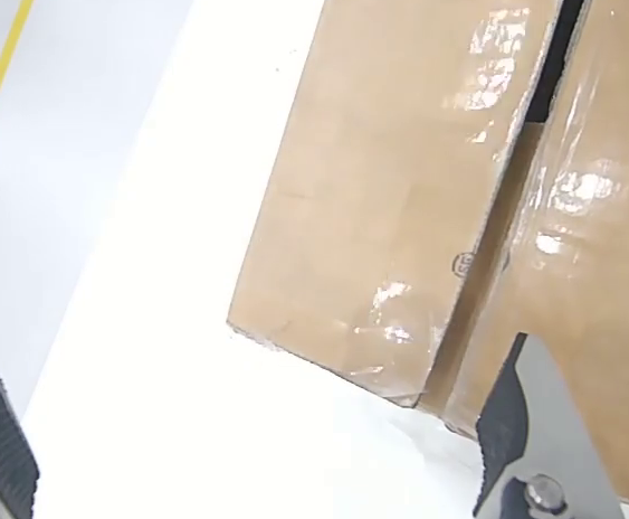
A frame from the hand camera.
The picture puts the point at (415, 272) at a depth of 0.23 m.
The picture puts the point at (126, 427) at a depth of 0.51 m.
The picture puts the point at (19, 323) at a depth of 1.68 m.
